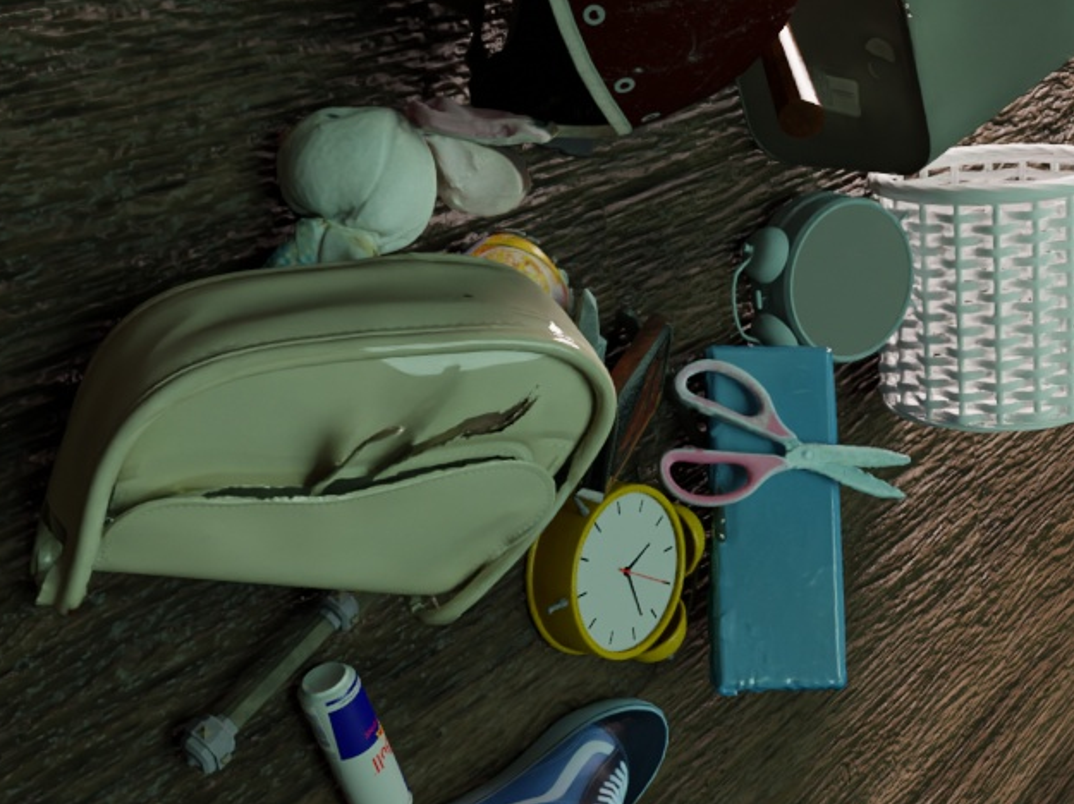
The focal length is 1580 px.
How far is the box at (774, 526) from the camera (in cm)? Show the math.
Edges: (763, 345), (783, 690)
Actual size parallel to the image plane ≈ 23.9 cm
Size in pixels = √((783 - 763)² + (690 - 345)²) = 346 px
Distance = focal length × actual size / size in pixels = 1580 × 23.9 / 346 = 109.1 cm
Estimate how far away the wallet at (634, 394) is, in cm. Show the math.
Edges: (652, 316), (607, 490)
Actual size parallel to the image plane ≈ 11.0 cm
Size in pixels = √((652 - 607)² + (490 - 316)²) = 180 px
Distance = focal length × actual size / size in pixels = 1580 × 11.0 / 180 = 96.6 cm
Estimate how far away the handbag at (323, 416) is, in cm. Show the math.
Edges: (65, 427), (603, 442)
Actual size parallel to the image plane ≈ 23.4 cm
Size in pixels = √((603 - 65)² + (442 - 427)²) = 538 px
Distance = focal length × actual size / size in pixels = 1580 × 23.4 / 538 = 68.7 cm
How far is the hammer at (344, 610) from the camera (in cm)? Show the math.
Edges: (597, 309), (195, 766)
Actual size parallel to the image plane ≈ 31.7 cm
Size in pixels = √((597 - 195)² + (766 - 309)²) = 609 px
Distance = focal length × actual size / size in pixels = 1580 × 31.7 / 609 = 82.2 cm
